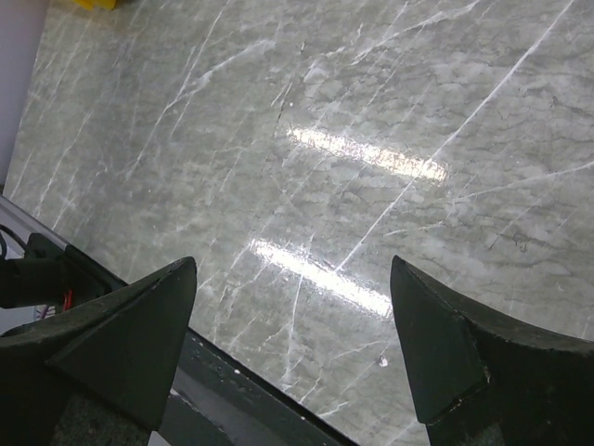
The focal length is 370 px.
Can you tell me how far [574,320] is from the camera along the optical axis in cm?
23.6

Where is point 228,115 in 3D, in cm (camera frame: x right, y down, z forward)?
(-8.0, -11.2, 38.6)

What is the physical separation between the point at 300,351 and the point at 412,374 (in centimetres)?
22.6

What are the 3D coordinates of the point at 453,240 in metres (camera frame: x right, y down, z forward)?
(0.112, 0.014, 0.274)

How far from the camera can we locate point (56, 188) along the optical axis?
539 mm

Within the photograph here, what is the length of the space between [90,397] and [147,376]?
2.7 cm

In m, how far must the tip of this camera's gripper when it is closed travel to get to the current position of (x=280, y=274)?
0.198

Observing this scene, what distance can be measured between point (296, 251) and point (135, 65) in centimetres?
33.7

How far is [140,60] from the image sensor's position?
0.463 metres

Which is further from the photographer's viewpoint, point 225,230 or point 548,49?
point 225,230

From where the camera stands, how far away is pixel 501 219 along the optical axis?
260 millimetres

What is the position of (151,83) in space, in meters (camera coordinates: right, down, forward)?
(-0.189, -0.171, 0.449)

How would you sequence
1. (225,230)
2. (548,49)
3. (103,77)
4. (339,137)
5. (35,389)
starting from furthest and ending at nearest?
(103,77) > (225,230) > (339,137) > (548,49) > (35,389)

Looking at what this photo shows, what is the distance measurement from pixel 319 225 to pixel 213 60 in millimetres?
226

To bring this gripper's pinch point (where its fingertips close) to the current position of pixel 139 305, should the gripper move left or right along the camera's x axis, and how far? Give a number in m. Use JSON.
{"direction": "left", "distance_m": 0.039}

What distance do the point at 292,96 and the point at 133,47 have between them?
267 millimetres

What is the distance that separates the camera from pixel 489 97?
268mm

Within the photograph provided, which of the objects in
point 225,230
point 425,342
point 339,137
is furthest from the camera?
point 225,230

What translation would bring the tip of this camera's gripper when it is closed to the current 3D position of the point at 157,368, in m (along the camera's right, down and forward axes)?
(-0.039, 0.026, -0.039)

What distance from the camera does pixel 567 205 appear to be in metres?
0.242

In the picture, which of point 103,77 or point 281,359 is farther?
point 103,77

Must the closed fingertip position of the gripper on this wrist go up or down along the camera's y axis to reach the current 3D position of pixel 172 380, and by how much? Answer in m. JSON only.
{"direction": "down", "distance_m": 0.035}

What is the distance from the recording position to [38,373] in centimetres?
6.2

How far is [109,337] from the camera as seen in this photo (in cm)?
8.4

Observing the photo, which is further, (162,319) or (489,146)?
(489,146)

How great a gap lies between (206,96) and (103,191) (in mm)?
202

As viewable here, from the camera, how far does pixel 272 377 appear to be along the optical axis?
1.120 feet
